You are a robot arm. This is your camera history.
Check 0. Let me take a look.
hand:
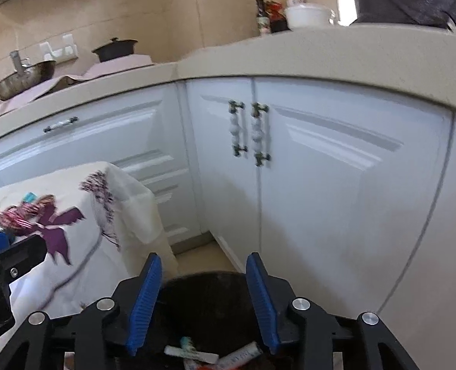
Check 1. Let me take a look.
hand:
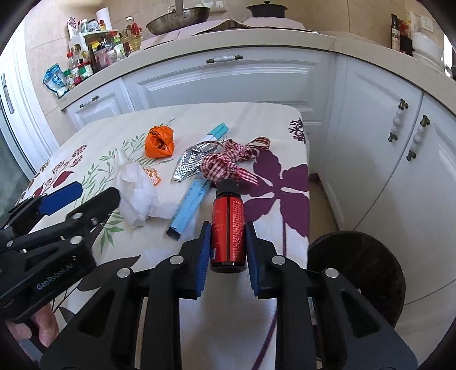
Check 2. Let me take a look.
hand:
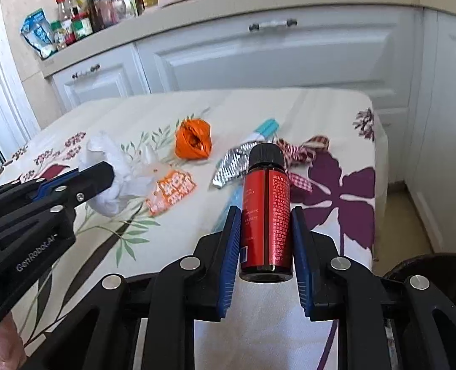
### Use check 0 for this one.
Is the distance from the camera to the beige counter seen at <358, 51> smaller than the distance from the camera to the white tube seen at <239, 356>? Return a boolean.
True

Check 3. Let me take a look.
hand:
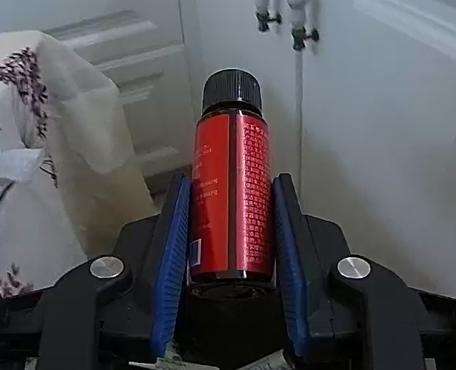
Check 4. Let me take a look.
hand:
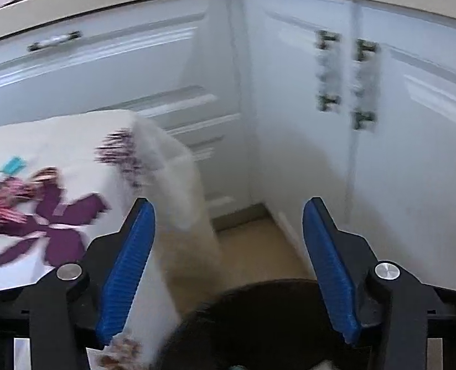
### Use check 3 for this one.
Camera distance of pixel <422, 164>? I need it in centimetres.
34.8cm

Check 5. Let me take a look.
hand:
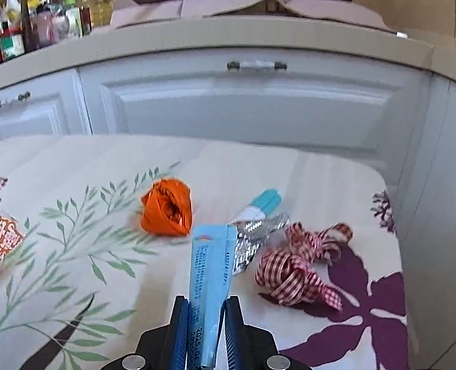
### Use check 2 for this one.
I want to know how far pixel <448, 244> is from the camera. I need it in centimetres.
50.0cm

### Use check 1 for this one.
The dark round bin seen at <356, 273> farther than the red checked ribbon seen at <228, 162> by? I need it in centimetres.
13.0cm

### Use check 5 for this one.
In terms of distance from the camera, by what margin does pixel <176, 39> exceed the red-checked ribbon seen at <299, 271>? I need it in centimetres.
37.5cm

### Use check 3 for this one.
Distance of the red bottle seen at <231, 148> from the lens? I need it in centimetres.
12.0cm

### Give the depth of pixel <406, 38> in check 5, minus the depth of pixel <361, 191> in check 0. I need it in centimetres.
23.2cm

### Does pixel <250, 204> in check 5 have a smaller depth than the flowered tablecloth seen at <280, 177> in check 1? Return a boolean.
False

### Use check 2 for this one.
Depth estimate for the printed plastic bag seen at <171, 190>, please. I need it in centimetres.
24.9cm

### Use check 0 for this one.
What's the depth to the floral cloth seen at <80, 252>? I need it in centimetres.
24.5cm

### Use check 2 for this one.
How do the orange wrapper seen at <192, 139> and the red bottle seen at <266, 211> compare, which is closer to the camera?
The red bottle

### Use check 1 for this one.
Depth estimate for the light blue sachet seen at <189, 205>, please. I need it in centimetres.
15.2cm

